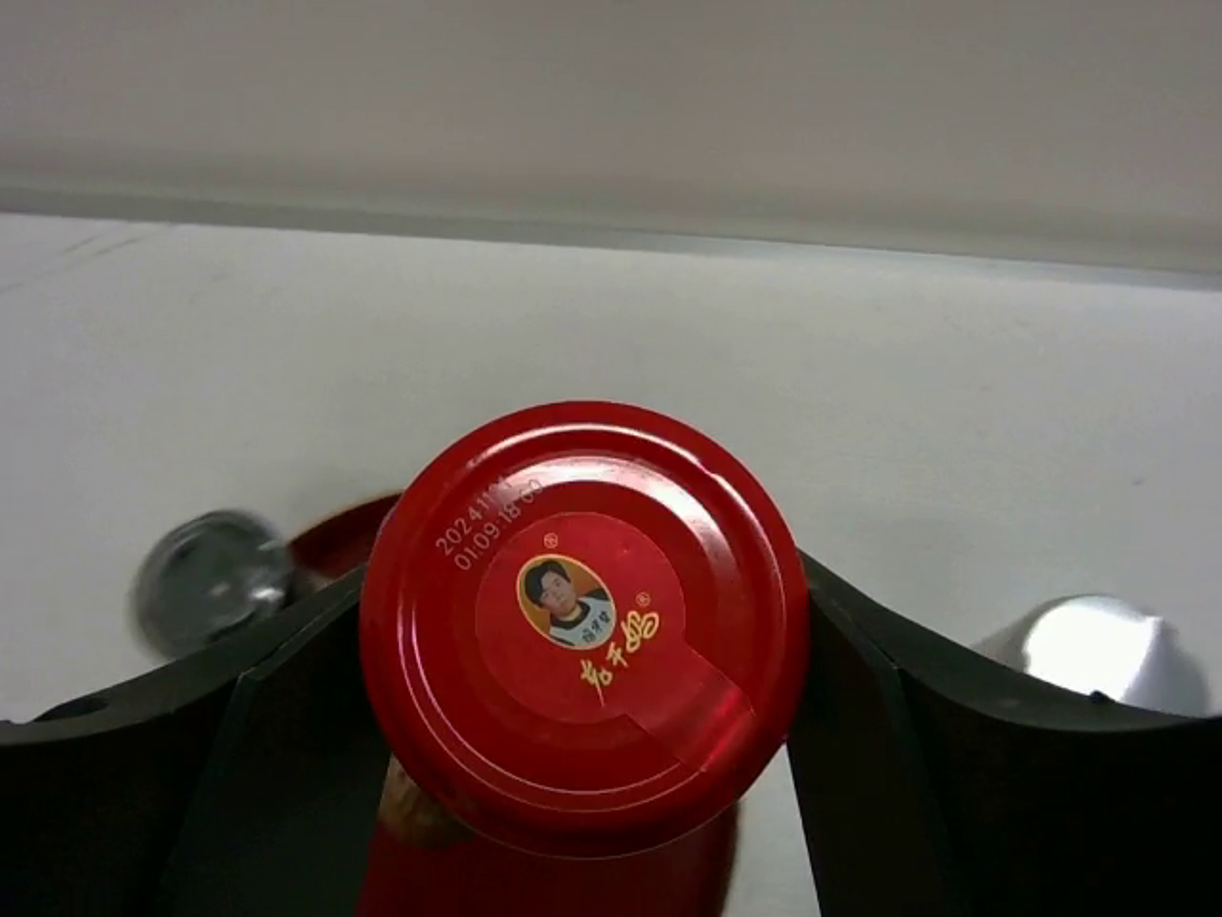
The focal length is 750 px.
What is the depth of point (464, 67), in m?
0.436
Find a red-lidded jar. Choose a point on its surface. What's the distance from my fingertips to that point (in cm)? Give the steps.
Where the fingertips would meet: at (589, 562), depth ≈ 14.9 cm
Red-lidded jar: at (583, 602), depth ≈ 10.4 cm
Forward = object depth - fingertip depth = 10.4 - 14.9 = -4.5 cm
Right of the fingertips ≈ 0.1 cm
Down from the fingertips ≈ 0.0 cm
Total distance = √(forward² + right² + down²) = √((-4.5)² + 0.1² + 0.0²) = 4.5 cm
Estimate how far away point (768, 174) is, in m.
0.477
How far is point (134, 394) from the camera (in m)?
0.499
